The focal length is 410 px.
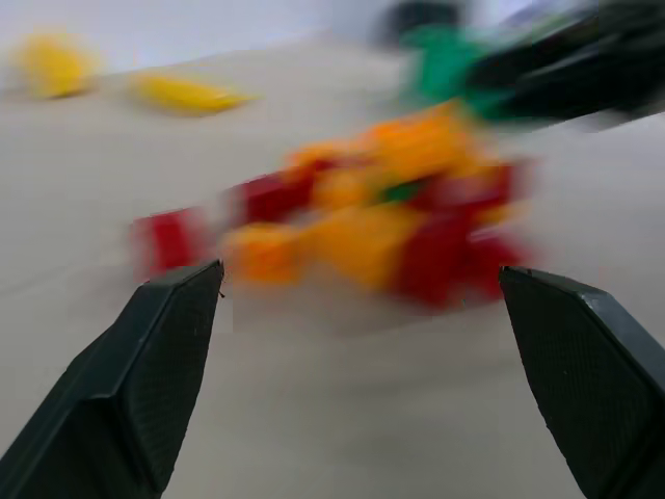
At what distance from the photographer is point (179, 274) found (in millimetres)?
85

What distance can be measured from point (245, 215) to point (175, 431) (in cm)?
19.7

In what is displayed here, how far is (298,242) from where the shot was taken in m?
0.237

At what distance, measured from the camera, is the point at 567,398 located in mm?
74

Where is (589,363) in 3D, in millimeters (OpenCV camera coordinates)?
(43, 19, 68)

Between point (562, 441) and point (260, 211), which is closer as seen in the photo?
point (562, 441)

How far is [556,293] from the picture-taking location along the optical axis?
77 millimetres

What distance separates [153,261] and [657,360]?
0.209 m

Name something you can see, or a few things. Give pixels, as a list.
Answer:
- green block (400, 191)

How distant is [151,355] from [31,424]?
0.017 metres

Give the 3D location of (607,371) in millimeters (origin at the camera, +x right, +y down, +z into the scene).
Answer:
(43, 19, 64)

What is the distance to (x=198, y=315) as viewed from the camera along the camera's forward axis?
8.4 centimetres

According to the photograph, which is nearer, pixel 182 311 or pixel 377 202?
pixel 182 311

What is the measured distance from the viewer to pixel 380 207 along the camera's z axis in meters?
0.223

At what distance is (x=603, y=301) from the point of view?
0.237 feet

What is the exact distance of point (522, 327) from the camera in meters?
0.091
